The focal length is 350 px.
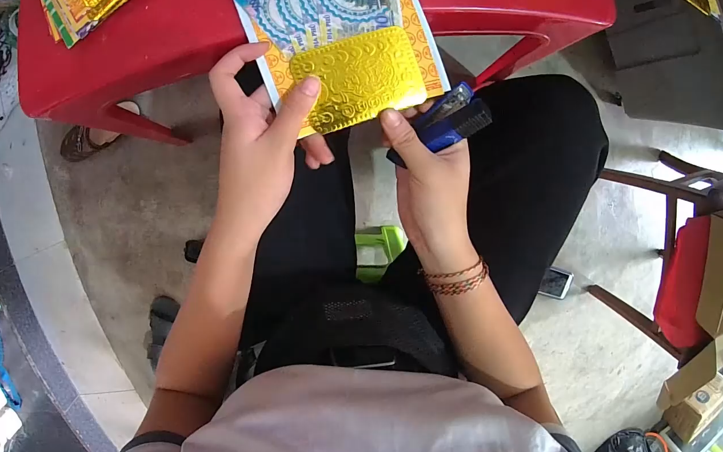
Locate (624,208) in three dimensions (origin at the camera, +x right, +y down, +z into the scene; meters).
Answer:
(0.817, -0.066, 0.866)

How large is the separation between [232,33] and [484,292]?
0.984 feet

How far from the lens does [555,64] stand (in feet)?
2.439

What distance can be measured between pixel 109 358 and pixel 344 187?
0.946 meters

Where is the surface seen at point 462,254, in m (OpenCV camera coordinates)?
(0.085, 0.023, 0.288)

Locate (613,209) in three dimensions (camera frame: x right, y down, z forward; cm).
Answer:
(76.0, -6.0, 86.0)

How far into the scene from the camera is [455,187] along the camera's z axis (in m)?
0.273

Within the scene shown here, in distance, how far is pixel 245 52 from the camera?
0.741ft

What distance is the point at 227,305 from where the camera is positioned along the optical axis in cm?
26.4

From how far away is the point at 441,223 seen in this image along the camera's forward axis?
276mm

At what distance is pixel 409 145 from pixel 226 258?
0.162m

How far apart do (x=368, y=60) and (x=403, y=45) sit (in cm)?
3.0

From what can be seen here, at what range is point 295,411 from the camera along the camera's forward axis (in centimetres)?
19.6

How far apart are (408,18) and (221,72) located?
0.482 feet

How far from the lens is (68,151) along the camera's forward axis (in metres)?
0.628

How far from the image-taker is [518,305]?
368mm

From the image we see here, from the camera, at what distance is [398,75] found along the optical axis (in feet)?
0.833
